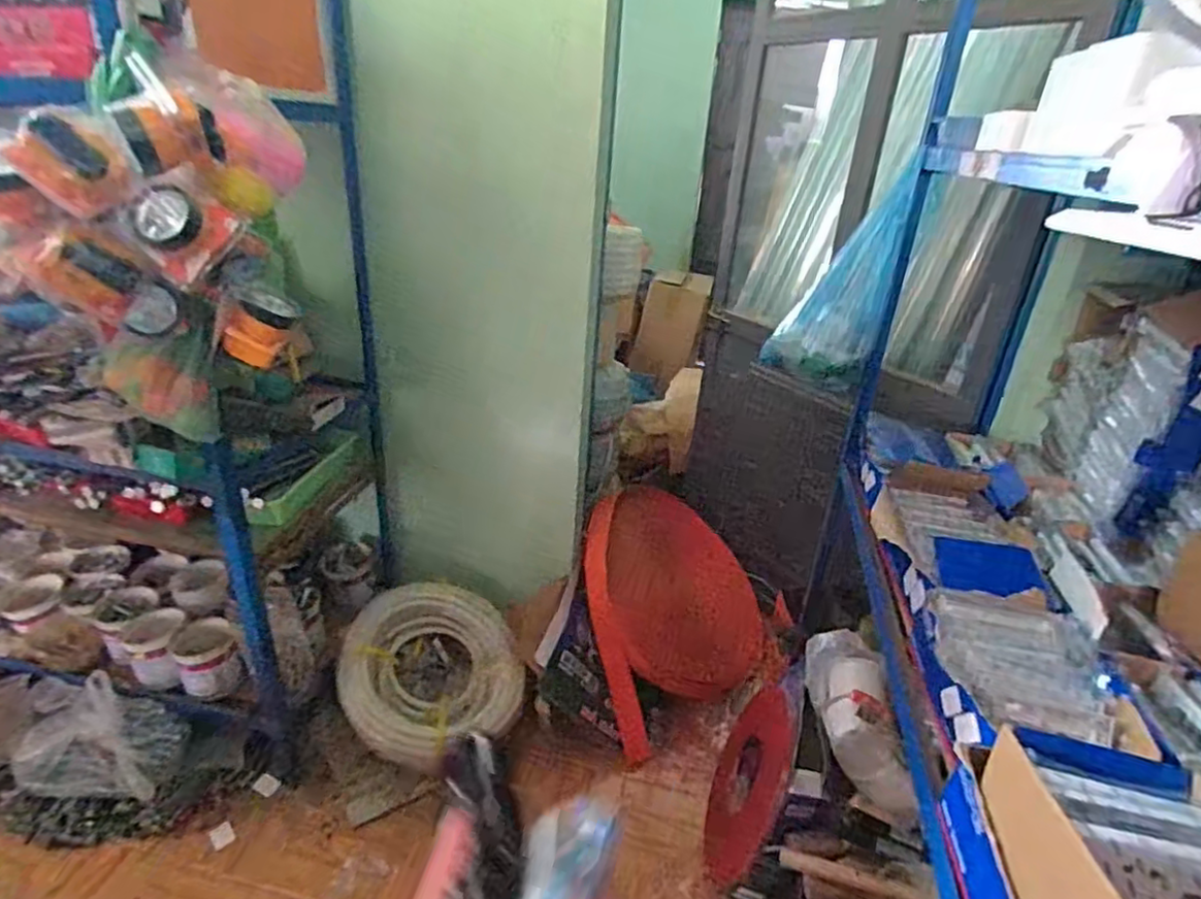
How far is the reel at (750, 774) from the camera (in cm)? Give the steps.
Edges: (780, 684), (717, 887)
Real size ≈ 41.1 cm
Size in pixels = sqrt((780 - 717)^2 + (887 - 684)^2) = 213 px
Focal length ≈ 650 px
Depth = focal length * real size / size in pixels = 650 * 41.1 / 213 = 125.4 cm
